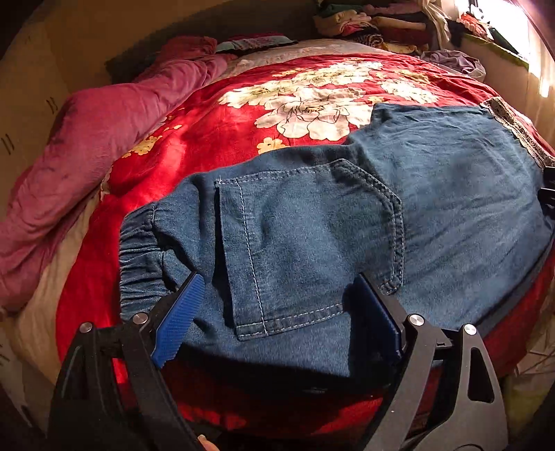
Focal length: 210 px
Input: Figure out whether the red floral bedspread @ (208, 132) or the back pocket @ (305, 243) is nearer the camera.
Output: The back pocket.
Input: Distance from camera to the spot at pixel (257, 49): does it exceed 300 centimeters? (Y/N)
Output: N.
